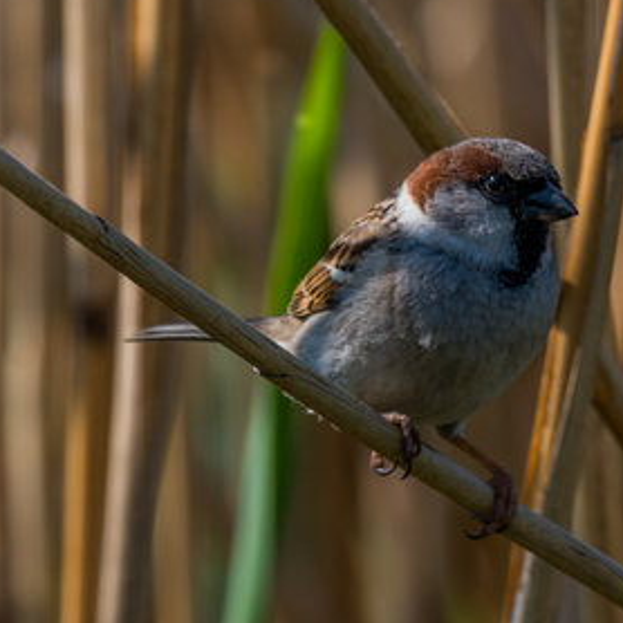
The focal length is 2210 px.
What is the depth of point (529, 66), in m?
0.765
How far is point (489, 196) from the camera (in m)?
0.536
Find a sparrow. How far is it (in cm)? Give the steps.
Position in the image: (433, 296)
Opposite edges: (361, 400), (536, 153)
Size in pixels = sqrt((536 - 361)^2 + (400 - 153)^2) = 303 px
Real size: about 7.2 cm
Distance = focal length * real size / size in pixels = 2210 * 7.2 / 303 = 52.5 cm
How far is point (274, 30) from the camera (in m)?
0.737
